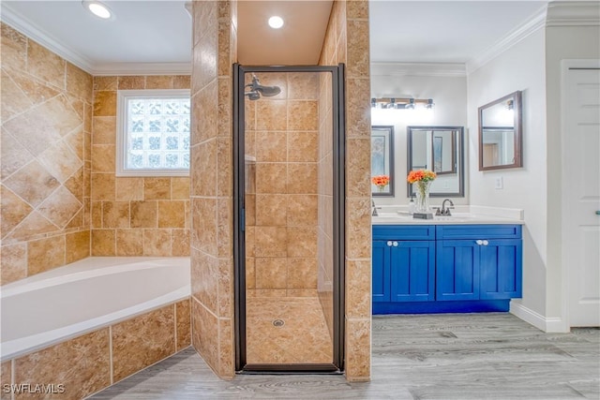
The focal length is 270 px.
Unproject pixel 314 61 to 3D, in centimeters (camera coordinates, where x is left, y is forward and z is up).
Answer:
(-15, 277, 141)

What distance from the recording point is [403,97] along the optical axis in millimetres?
2969

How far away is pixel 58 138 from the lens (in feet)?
8.35

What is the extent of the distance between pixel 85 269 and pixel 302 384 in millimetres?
2206

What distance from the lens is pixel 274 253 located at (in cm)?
266

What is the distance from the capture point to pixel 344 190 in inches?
62.4

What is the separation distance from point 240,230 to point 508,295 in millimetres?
2406

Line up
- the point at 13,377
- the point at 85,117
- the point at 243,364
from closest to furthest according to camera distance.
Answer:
the point at 13,377 < the point at 243,364 < the point at 85,117

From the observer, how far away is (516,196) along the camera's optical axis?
8.03ft

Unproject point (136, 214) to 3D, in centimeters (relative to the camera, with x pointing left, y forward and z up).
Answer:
(174, 290, -15)

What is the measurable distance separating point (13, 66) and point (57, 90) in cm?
37

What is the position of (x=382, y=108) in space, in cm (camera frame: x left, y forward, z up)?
(-90, 298, 100)

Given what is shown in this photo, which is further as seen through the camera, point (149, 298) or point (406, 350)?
point (149, 298)

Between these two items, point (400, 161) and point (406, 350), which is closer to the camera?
point (406, 350)

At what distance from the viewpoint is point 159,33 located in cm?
236

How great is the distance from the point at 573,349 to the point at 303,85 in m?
2.69

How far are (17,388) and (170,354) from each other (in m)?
0.73

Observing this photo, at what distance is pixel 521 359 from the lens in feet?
5.93

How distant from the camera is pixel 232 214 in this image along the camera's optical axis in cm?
157

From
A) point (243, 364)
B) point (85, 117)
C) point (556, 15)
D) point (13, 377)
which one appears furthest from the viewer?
point (85, 117)

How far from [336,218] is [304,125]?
4.14 feet

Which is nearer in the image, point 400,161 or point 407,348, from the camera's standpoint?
point 407,348

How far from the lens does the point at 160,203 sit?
2.90 metres
